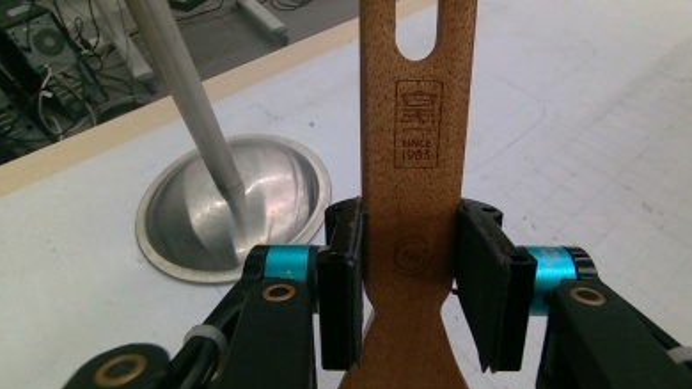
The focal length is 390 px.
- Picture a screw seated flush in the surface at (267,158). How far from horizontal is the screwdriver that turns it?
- 85°.
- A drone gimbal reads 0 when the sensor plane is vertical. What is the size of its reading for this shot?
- 49°.
